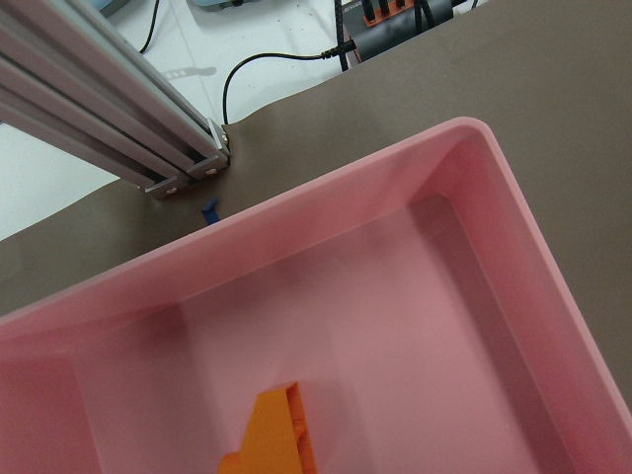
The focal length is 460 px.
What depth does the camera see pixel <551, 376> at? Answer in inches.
10.3

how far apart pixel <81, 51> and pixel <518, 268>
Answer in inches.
9.2

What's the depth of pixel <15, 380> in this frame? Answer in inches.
11.5

